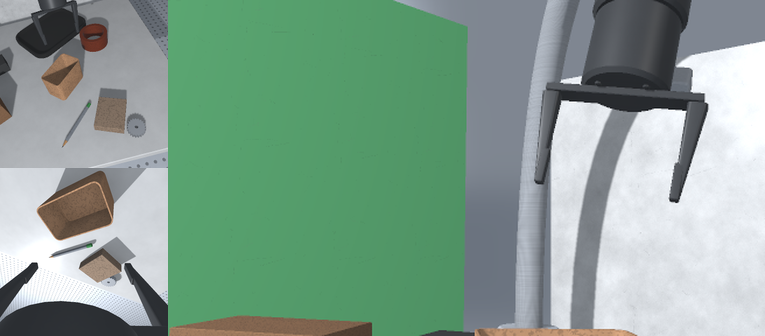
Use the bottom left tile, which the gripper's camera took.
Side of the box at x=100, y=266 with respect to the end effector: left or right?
Right

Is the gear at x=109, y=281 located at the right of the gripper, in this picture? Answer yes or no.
Yes

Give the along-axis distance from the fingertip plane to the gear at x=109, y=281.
222 millimetres

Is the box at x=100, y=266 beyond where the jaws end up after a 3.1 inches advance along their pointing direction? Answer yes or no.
Yes

